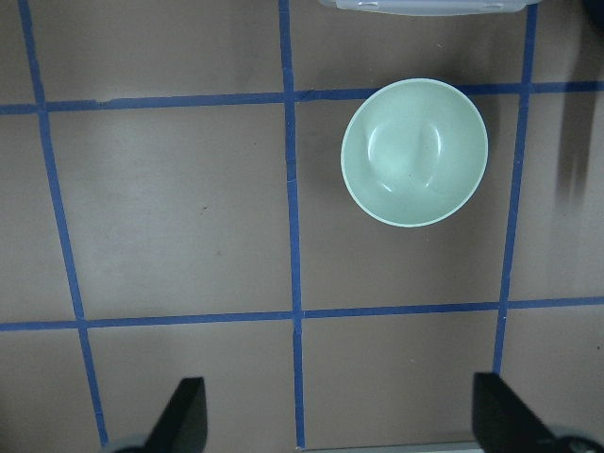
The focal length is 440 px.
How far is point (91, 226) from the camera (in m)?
0.468
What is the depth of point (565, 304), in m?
0.510
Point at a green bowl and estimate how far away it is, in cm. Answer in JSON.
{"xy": [416, 142], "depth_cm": 45.0}
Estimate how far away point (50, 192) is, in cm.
45.7
